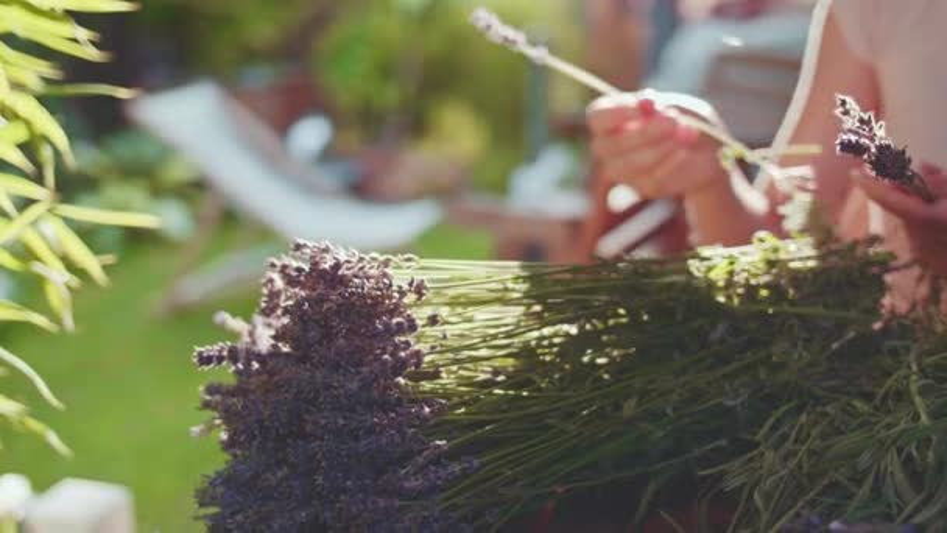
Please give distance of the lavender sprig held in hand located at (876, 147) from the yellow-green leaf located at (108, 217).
roughly 45.9 cm

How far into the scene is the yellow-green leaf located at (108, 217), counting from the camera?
It's 114.5 cm away.

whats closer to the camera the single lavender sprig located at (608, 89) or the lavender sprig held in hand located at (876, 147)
It's the lavender sprig held in hand.

